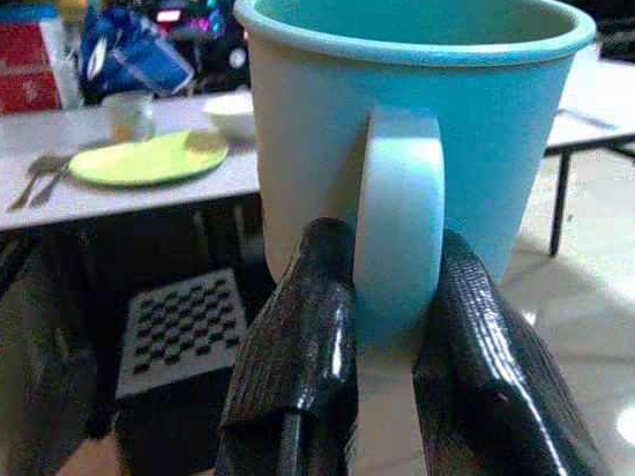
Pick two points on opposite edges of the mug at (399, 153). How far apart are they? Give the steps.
True span ≈ 7.2 cm
Opposite edges: (259, 171), (547, 136)
Span in pixels = √((547 − 259)² + (171 − 136)²) = 290 px
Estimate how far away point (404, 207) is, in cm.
7.0
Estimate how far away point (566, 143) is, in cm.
68.7
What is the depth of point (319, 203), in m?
0.109
